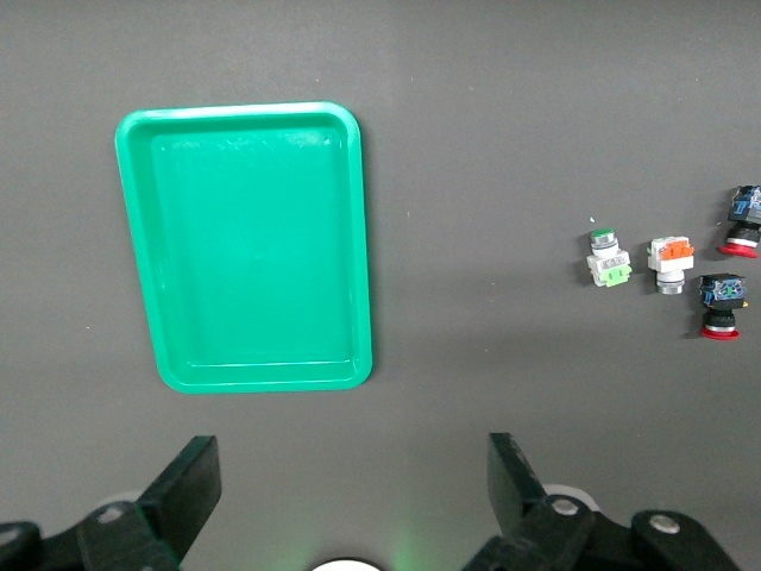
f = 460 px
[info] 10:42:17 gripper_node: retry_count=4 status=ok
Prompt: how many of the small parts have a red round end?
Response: two of them

Prompt: Work out how far the gripper fingertips are from the green tray at (x=243, y=245). Use cm.
Response: 43.0

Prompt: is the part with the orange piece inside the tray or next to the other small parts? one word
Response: next

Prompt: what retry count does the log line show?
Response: 4 retries

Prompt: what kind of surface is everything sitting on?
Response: it's all on a plain, flat grey surface.

